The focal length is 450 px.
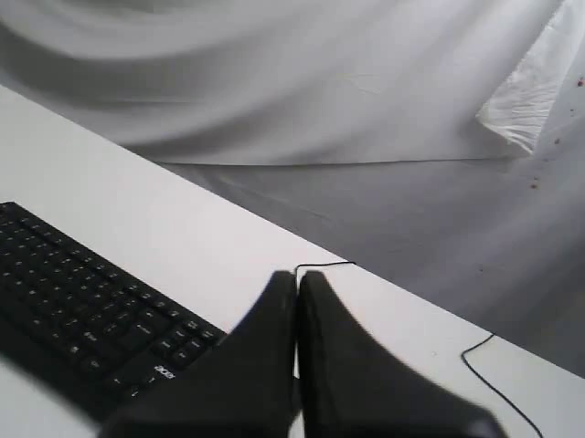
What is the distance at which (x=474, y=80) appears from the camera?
43.95 inches

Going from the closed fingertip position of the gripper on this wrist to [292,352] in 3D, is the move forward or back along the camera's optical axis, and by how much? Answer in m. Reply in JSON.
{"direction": "back", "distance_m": 0.038}

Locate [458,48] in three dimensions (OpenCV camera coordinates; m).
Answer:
(0.407, -0.372, 1.110)

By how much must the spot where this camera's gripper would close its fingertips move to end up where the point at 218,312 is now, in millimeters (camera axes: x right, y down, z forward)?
(-87, 97, 405)

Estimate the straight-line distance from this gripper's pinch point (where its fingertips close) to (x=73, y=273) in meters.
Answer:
0.424

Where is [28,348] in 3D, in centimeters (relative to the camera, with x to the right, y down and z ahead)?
(-22.1, 12.4, 38.2)

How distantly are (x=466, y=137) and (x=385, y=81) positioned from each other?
25.4cm

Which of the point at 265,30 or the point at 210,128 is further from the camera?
the point at 210,128

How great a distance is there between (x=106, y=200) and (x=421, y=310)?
0.503 metres

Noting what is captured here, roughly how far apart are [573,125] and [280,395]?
122.6 centimetres

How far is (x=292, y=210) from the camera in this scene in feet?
4.579

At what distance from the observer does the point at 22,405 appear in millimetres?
349

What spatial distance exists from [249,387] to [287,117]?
1.287m

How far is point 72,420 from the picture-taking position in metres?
0.351

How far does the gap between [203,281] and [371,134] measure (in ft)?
2.643

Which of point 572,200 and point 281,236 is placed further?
point 572,200

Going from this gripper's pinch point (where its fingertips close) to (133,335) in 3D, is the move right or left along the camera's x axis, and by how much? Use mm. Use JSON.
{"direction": "left", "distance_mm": 147}

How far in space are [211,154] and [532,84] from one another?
0.913 meters

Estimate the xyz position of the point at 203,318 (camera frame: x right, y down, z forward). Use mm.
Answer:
(-92, 123, 471)

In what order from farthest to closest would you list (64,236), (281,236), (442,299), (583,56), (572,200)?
1. (442,299)
2. (572,200)
3. (583,56)
4. (281,236)
5. (64,236)

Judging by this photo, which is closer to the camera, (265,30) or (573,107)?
(573,107)

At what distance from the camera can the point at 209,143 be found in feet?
4.707

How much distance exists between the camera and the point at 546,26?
3.377 ft

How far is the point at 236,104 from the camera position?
136.3cm

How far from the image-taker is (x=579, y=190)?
3.607 feet

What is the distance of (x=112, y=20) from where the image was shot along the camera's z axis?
143.0 centimetres

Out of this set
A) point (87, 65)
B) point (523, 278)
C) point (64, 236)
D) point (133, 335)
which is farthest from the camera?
point (87, 65)
